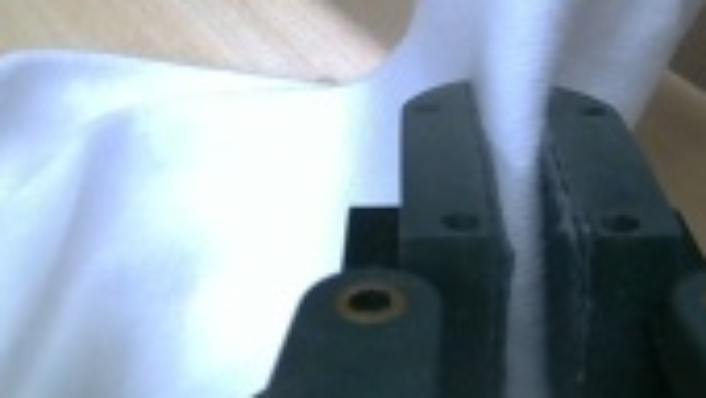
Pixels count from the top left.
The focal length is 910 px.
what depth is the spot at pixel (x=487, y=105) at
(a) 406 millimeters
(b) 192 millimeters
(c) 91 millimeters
c

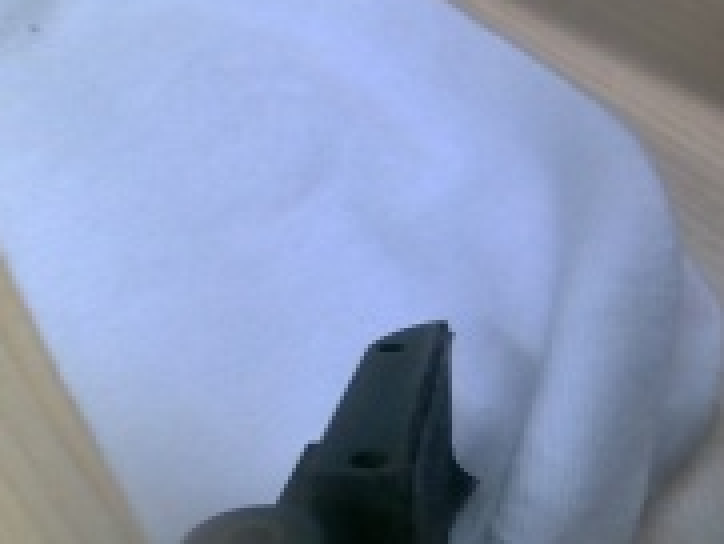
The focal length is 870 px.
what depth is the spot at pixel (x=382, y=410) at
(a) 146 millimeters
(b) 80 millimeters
b

